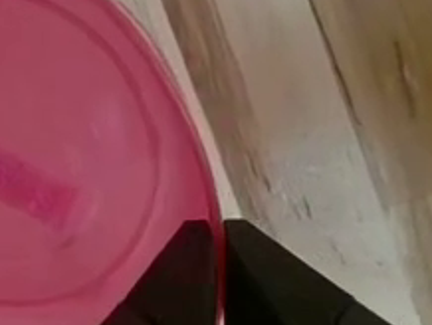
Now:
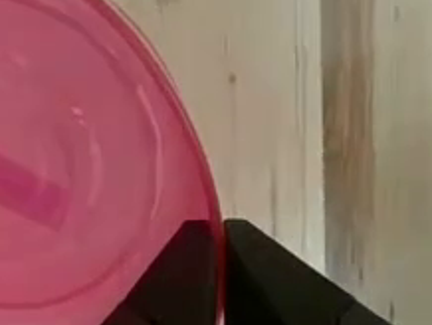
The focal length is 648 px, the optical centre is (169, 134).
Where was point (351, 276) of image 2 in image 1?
[260, 190]
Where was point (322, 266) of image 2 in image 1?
[227, 186]
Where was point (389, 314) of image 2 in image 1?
[305, 210]
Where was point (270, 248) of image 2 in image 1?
on the gripper
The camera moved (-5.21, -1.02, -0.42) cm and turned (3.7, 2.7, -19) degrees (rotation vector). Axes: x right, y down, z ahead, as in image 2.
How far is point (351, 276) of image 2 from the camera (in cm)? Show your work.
Same point in image 1: (260, 190)
Lens distortion: small
With the camera's turn undone = (260, 190) rotated by (-3.7, -2.7, 19) degrees = (200, 253)
Disparity in x = 200 - 351 = -151 px
Pixels from centre = 200 - 169 = 31 px
Depth = (focal length * move right - pixels from centre * move ahead) / disparity = (648 * (-5.21) - 31 * (-0.42)) / (-151) = (-3376.08 - (-13.02)) / (-151) = -3363.06 / (-151) = 22.3 cm
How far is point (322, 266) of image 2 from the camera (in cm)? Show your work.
Same point in image 1: (227, 186)
Lens distortion: small
With the camera's turn undone = (227, 186) rotated by (-3.7, -2.7, 19) degrees = (170, 239)
Disparity in x = 170 - 322 = -152 px
Pixels from centre = 170 - 169 = 1 px
Depth = (focal length * move right - pixels from centre * move ahead) / disparity = (648 * (-5.21) - 1 * (-0.42)) / (-152) = (-3376.08 - (-0.42)) / (-152) = -3375.66 / (-152) = 22.2 cm
